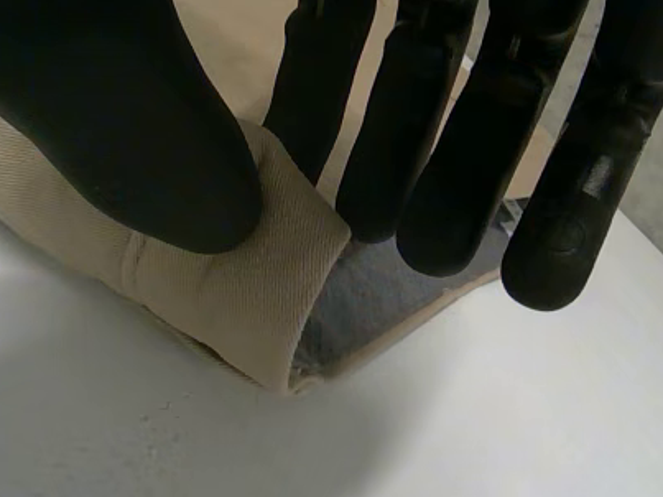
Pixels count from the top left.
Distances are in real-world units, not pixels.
* **the spot at pixel (616, 229)–the spot at pixel (619, 278) distance:** 3 inches
* **measured depth of the spot at pixel (655, 308):** 19 inches
* **the spot at pixel (619, 278) camera depth:** 19 inches
